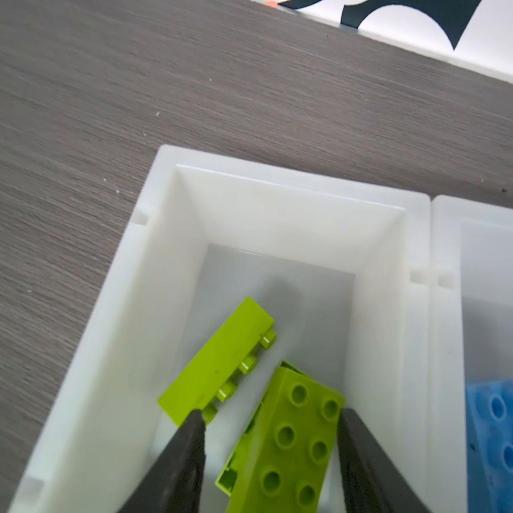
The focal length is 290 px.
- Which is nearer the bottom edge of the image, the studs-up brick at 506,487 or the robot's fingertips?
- The studs-up brick at 506,487 is closer to the bottom edge than the robot's fingertips.
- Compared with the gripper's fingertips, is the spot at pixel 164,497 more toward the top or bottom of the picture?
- The spot at pixel 164,497 is nearer the bottom of the picture than the gripper's fingertips.
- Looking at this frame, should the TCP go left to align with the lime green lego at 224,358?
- yes
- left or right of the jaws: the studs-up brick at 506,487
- Easy: right.
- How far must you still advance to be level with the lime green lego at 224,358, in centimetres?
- Close to 4.4 centimetres.
